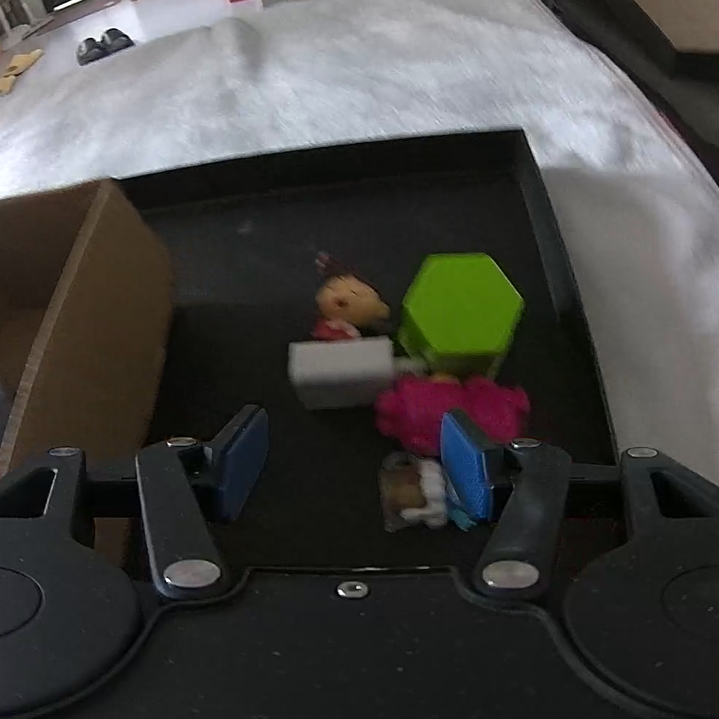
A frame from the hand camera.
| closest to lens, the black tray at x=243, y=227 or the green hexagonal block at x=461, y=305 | green hexagonal block |
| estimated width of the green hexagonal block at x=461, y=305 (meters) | 0.050 |
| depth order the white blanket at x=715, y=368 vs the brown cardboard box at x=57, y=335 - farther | white blanket |
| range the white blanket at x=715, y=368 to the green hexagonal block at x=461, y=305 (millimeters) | 145 |
